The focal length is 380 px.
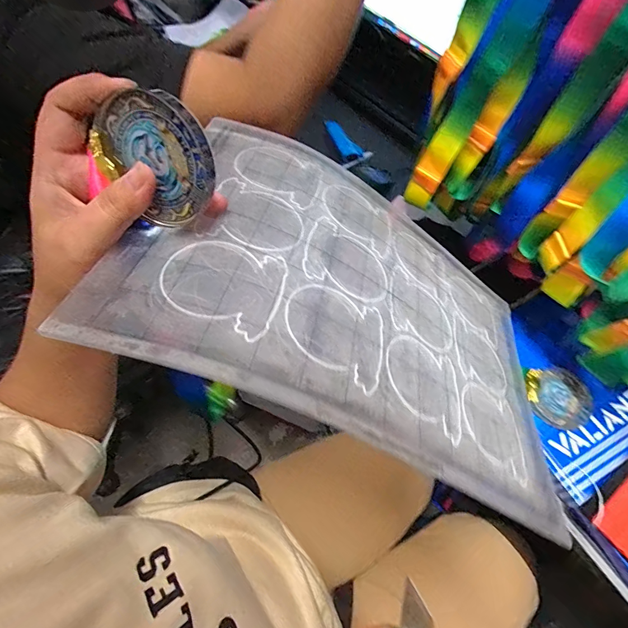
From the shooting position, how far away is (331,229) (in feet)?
0.861

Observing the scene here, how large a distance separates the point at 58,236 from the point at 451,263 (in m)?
0.308

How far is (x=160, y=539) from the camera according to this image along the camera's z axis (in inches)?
10.13

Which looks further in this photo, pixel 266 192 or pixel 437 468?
pixel 266 192

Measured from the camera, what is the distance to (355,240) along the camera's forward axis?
27.2cm

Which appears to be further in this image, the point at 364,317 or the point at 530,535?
the point at 530,535

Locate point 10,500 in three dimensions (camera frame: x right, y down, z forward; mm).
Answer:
(-167, 103, 208)

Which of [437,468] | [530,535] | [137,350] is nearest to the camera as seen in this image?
[137,350]

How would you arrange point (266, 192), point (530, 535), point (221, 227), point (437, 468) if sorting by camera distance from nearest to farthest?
point (437, 468) → point (221, 227) → point (266, 192) → point (530, 535)

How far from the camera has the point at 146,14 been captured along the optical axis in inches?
33.10

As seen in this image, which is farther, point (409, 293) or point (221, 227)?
point (409, 293)

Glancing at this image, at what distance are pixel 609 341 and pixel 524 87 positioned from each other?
258 mm

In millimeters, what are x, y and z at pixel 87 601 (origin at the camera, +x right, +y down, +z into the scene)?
(-120, 151, 199)

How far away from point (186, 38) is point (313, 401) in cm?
106.9

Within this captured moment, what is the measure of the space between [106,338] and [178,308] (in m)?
0.035

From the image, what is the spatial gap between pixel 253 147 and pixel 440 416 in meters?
0.233

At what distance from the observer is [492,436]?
0.252 metres

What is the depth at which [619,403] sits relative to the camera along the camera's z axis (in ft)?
1.383

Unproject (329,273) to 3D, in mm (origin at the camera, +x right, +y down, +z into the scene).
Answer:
(10, -26, 238)

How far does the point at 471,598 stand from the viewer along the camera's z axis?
502mm

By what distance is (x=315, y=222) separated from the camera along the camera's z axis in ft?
0.853

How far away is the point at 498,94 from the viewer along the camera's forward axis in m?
0.371

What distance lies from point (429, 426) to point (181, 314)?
0.489 ft
